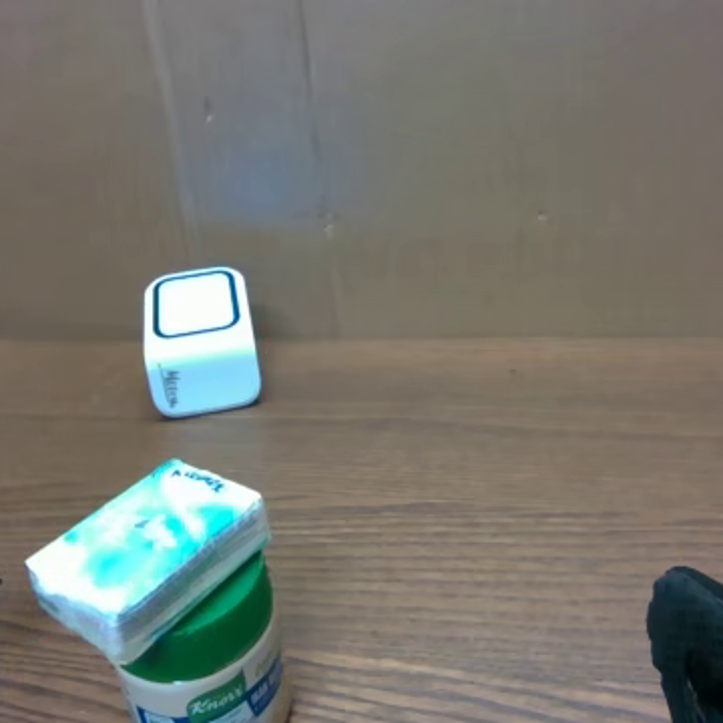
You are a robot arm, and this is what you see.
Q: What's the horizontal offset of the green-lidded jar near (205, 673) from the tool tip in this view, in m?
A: Left by 0.048 m.
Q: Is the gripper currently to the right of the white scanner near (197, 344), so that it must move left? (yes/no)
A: Yes.
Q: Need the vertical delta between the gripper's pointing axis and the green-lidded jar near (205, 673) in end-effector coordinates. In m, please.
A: Down by 0.128 m.
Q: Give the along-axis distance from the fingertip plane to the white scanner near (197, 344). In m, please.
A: 0.409 m.
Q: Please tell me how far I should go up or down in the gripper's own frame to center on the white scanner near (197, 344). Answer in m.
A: Down by 0.136 m.
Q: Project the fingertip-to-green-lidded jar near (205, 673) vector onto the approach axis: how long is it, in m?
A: 0.093 m.
